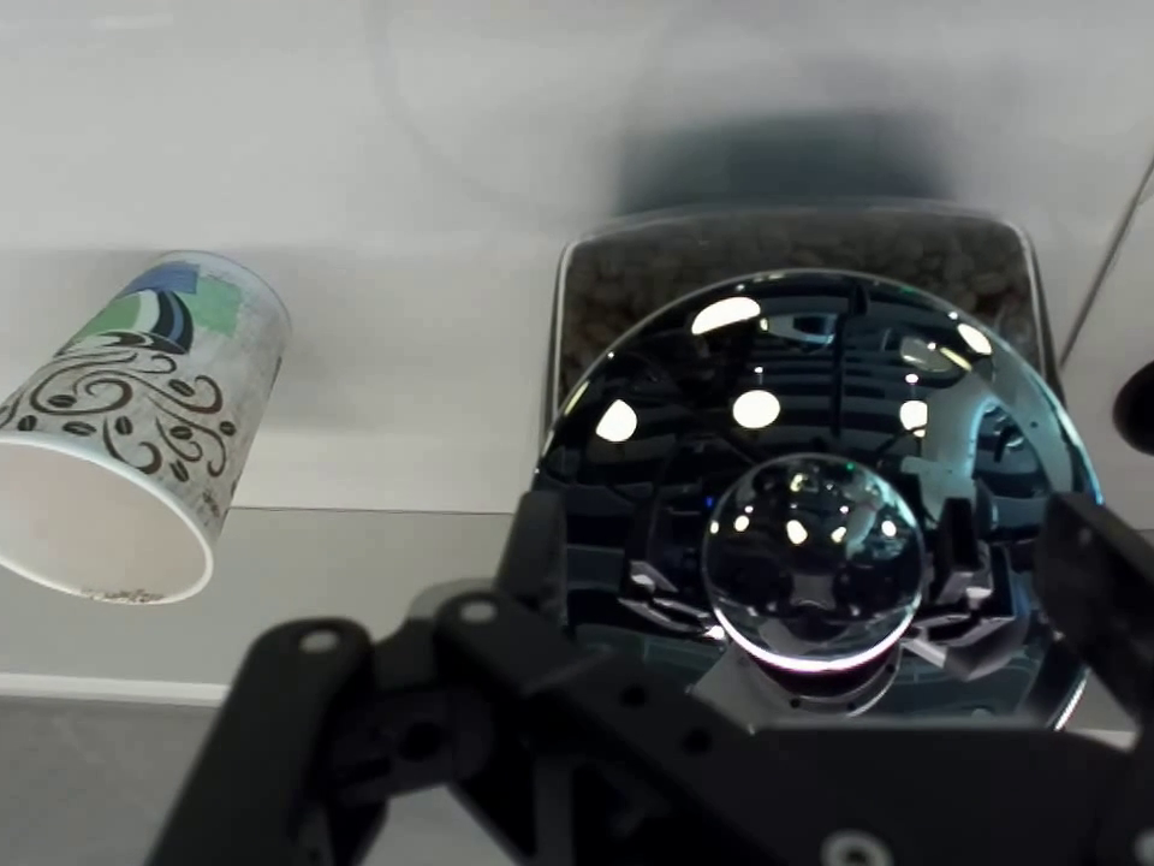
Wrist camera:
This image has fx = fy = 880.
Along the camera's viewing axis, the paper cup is 31.1 cm out.
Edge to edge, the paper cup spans 8.0 cm.
